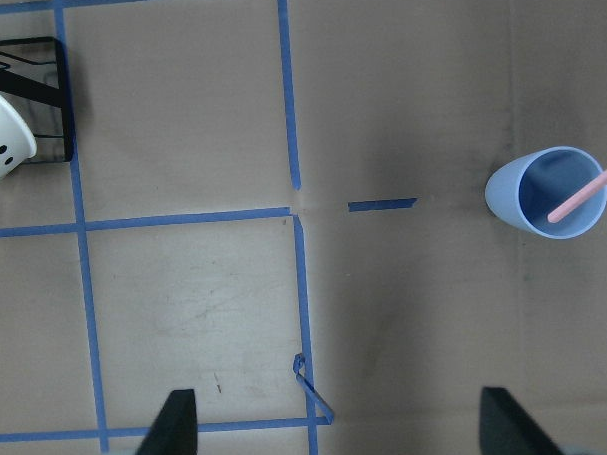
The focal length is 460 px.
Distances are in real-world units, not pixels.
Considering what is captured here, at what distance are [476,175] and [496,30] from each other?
152 mm

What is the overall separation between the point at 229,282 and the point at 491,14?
1.307 ft

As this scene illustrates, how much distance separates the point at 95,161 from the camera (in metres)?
0.505

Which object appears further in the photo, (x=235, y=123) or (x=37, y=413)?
(x=37, y=413)

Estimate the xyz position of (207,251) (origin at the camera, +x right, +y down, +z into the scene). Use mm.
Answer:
(-106, 26, 510)

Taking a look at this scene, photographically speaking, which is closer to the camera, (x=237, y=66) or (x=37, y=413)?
(x=237, y=66)

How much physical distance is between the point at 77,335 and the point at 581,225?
525 mm

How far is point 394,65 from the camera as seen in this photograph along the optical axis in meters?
0.487

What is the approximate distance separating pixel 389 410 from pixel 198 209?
0.309 metres

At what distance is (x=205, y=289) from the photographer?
0.514 m

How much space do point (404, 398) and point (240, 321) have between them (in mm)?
203

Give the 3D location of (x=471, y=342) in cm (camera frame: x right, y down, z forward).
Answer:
(18.5, 12.7, 51.0)

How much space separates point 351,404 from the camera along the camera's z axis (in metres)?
0.521

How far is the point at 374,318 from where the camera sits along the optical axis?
51.1 centimetres

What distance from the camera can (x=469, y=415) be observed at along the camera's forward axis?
518mm

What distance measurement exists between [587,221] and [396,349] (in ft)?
0.759

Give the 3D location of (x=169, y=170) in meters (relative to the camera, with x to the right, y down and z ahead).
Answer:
(-0.146, -0.062, 0.504)

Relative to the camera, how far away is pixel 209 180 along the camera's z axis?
503 mm

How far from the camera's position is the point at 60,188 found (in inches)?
20.02

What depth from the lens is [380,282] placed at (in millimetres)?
508
